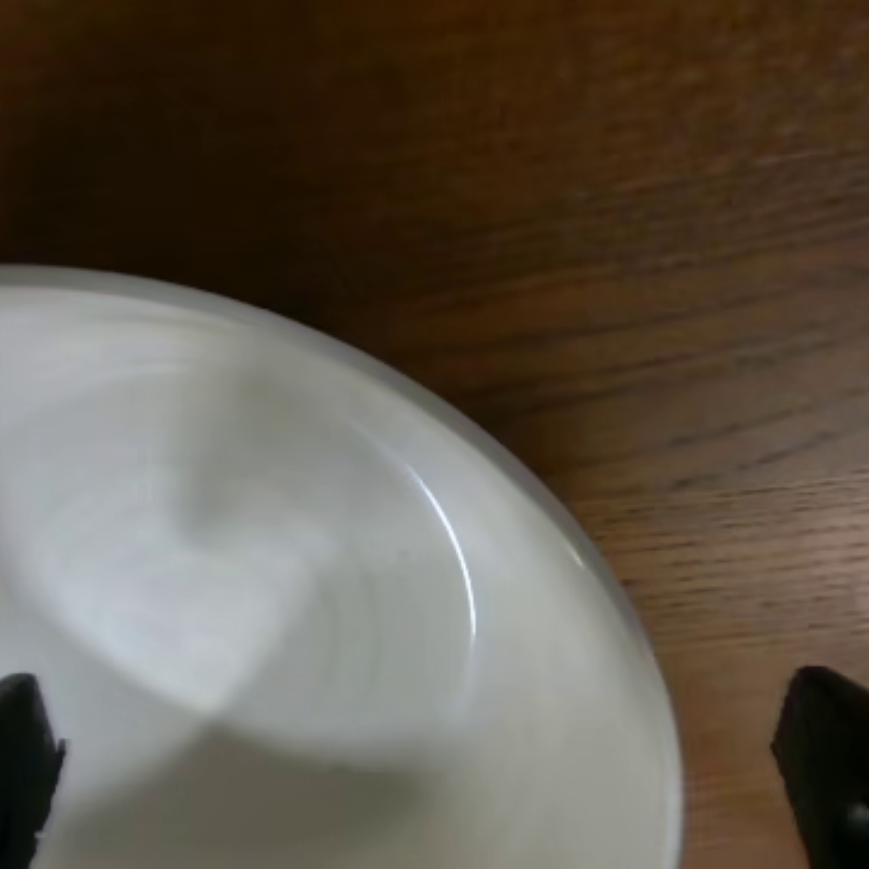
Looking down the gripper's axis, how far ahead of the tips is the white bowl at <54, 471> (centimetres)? Around 2.9 cm.
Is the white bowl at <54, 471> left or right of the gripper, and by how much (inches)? 2.1 in left.
